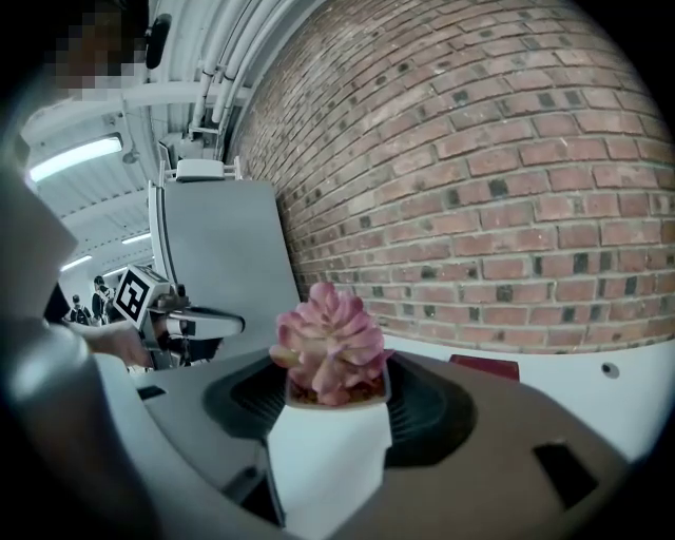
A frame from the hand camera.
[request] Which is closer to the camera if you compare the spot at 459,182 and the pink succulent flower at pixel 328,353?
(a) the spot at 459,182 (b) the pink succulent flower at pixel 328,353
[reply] (b)
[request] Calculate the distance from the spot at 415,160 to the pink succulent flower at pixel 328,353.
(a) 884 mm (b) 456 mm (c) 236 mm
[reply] (b)
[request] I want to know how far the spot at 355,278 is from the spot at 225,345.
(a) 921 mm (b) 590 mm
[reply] (b)
